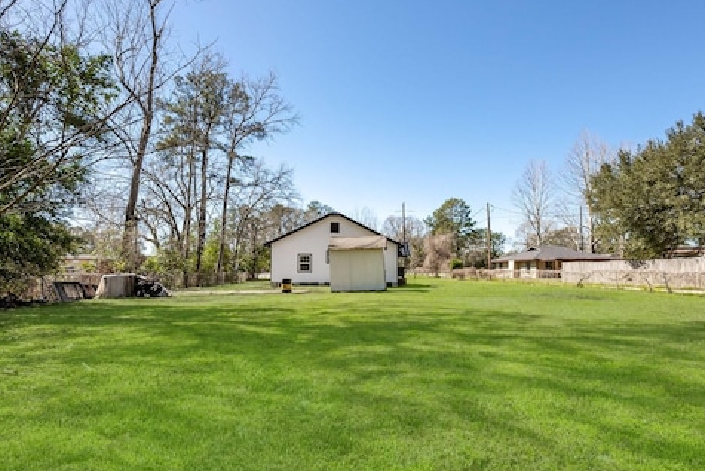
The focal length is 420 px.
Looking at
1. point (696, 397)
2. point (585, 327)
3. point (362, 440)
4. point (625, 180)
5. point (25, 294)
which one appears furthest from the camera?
point (625, 180)

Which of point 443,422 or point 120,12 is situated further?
point 120,12

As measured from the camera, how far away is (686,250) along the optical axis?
38.5 metres

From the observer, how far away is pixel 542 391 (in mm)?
3785

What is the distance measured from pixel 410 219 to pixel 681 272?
47.7 metres

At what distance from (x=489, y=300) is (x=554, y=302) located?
1997 millimetres

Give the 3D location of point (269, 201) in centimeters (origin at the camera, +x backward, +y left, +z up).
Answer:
(-3394, 645, 259)

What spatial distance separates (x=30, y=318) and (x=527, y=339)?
9775mm

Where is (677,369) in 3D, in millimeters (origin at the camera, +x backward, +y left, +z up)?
(-4482, -3805, -1563)

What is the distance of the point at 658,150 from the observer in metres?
25.8

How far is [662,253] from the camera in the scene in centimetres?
2624

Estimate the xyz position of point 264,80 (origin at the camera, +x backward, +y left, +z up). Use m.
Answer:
(-28.32, 5.55, 9.93)

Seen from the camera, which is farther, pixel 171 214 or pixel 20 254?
pixel 171 214

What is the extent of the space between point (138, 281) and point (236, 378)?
45.2 feet

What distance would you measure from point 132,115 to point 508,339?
6.20 m

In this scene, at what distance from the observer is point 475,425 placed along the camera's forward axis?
3.07m

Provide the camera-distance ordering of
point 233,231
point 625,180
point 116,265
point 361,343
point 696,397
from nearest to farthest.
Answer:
point 696,397
point 361,343
point 116,265
point 625,180
point 233,231

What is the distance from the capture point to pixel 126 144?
18.6ft

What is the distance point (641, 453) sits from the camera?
254cm

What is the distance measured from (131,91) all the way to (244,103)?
2425 cm

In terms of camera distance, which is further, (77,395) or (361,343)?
(361,343)

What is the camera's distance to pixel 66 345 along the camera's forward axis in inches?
244

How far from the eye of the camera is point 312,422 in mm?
3225
